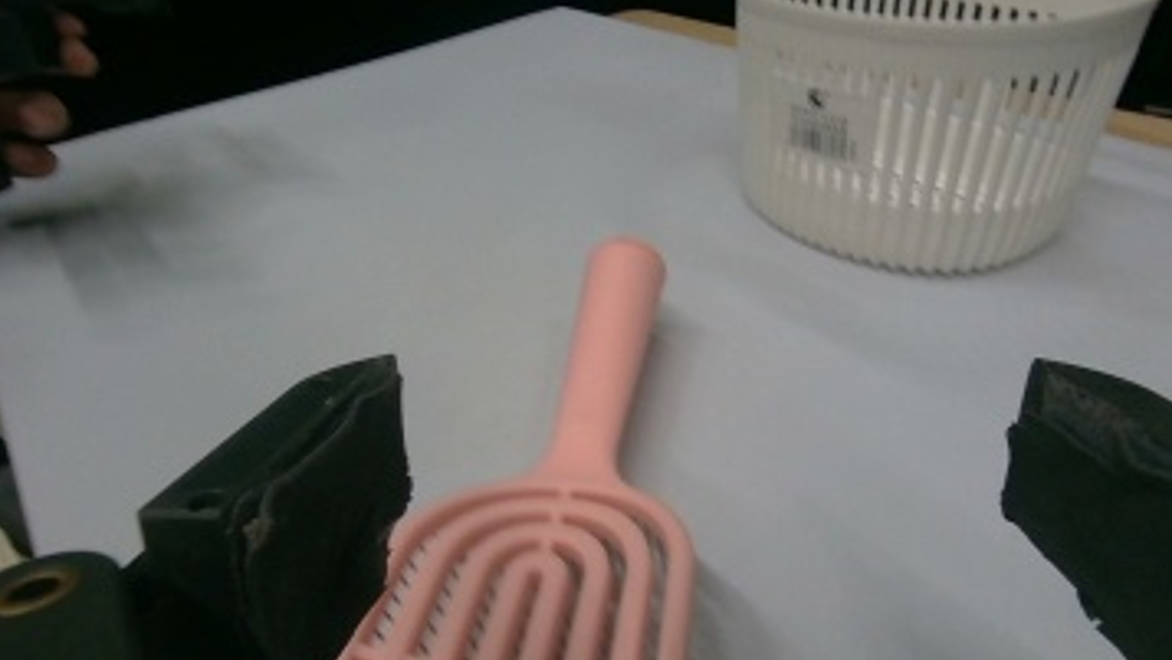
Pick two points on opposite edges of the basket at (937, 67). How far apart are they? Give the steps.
Physical size: about 14.0 cm
Edge pixels: (740, 116), (1107, 116)
Apparent size = 1107 - 740 = 367 px
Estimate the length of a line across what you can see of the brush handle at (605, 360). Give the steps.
Physical size: about 2.3 cm
Edge pixels: (569, 352), (640, 368)
Apparent size = sqrt((640 - 569)^2 + (368 - 352)^2) = 73 px
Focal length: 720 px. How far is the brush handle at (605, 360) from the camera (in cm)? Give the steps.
Depth = focal length * physical size / apparent size = 720 * 2.3 / 73 = 22.7 cm
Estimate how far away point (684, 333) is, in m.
0.28
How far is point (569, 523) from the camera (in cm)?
17.7
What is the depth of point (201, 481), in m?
0.06
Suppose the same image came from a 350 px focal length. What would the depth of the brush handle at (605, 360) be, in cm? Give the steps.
Depth = focal length * physical size / apparent size = 350 * 2.3 / 73 = 11.0 cm
